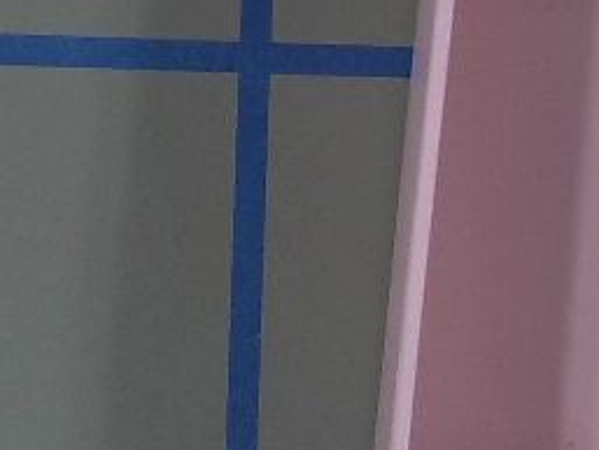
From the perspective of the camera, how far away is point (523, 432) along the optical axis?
0.350 m

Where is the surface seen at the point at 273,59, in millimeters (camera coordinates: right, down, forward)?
(-8, -52, 338)

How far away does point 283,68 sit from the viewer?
33.8cm

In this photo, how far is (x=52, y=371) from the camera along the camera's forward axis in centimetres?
34.5

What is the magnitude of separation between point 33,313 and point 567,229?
16.9cm

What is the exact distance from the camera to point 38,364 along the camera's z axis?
1.130 feet

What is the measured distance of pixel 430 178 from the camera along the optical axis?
241 mm

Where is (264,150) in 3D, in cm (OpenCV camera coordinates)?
(-1.1, -2.3, 34.0)

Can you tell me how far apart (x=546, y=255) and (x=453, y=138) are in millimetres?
47

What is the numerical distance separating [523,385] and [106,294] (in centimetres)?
13.4

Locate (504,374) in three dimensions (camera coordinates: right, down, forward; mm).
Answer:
(65, 47, 348)

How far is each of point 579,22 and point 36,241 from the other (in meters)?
0.184

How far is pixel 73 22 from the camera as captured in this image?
1.098 feet

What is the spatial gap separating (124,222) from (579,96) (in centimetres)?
14.8

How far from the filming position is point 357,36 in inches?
13.30

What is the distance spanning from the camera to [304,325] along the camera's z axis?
0.346m

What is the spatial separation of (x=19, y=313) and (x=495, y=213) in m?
0.152

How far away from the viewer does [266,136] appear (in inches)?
13.39
